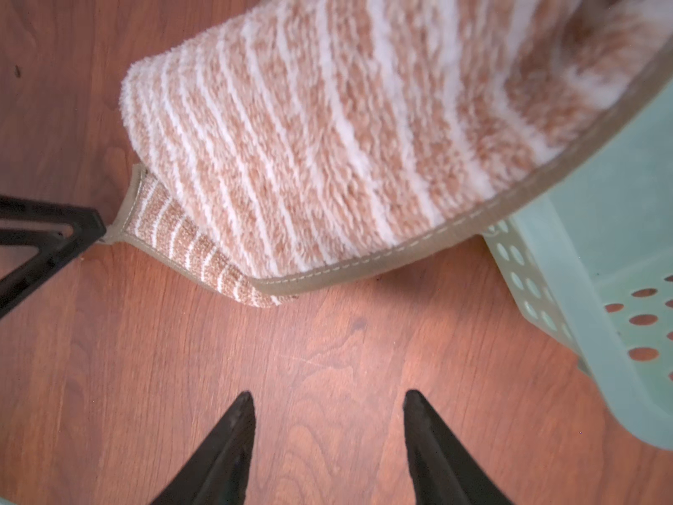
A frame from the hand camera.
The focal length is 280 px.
Q1. how far r the fingers from the mint-green perforated basket @ <622, 256>
(in meters)
A1. 0.169 m

